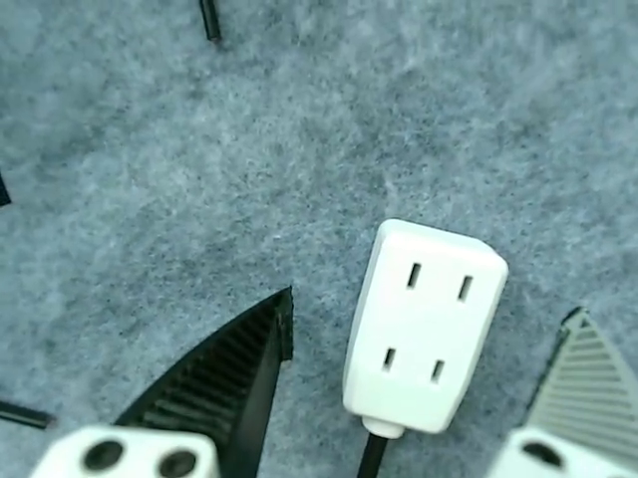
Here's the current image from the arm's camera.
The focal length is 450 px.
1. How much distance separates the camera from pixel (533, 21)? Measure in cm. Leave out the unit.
10.7
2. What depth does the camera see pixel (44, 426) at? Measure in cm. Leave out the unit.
13.4
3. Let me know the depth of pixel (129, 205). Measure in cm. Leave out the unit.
12.0
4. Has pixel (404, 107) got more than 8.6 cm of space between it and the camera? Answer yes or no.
yes
